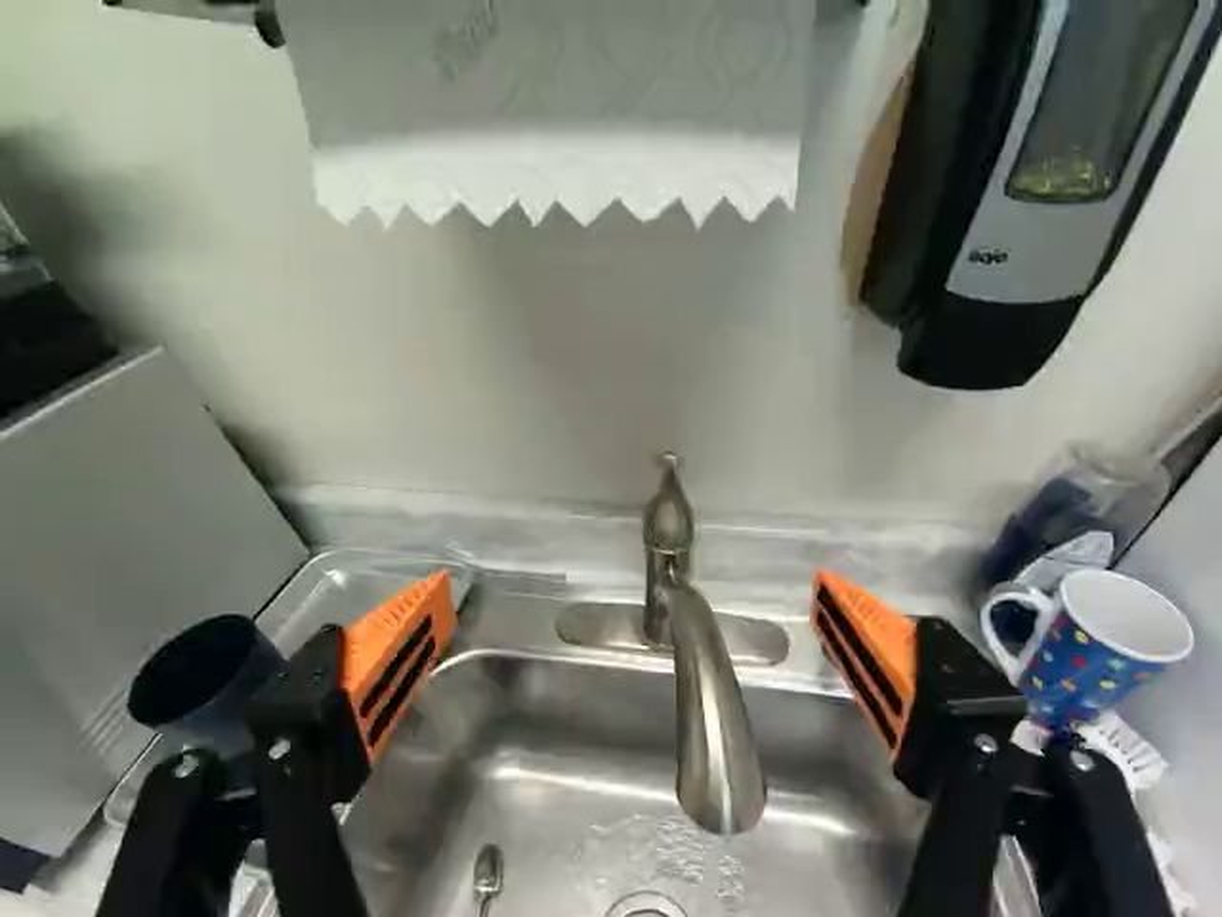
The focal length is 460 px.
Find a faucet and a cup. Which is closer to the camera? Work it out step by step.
Faucet: at (718, 784), depth ≈ 24.0 cm
Cup: at (1104, 635), depth ≈ 36.1 cm
Comparison: 24.0 < 36.1
Answer: faucet
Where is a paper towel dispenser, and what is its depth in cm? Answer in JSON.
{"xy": [1051, 104], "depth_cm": 21.3}
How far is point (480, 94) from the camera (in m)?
0.175
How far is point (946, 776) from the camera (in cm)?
9.9
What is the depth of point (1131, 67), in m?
0.199
